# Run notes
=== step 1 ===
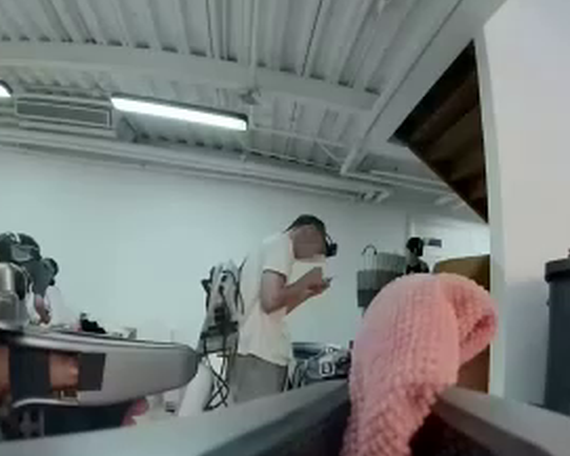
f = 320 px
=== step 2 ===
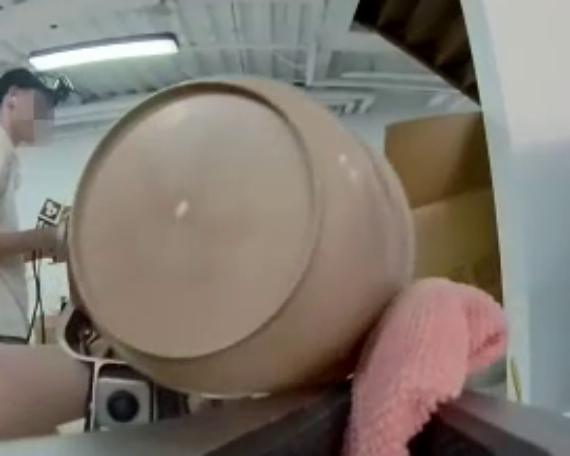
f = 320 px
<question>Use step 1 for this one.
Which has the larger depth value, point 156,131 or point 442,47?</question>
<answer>point 156,131</answer>
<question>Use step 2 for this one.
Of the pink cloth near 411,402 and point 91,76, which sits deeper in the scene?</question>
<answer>point 91,76</answer>
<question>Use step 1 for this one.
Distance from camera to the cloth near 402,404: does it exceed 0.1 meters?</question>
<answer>no</answer>
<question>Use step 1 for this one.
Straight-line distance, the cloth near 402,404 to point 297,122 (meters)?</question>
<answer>approximately 3.45 meters</answer>
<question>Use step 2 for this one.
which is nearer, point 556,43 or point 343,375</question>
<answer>point 343,375</answer>
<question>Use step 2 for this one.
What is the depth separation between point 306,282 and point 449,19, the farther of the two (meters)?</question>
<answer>approximately 1.75 meters</answer>
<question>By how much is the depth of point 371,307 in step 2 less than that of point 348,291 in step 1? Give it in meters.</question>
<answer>3.87 meters</answer>
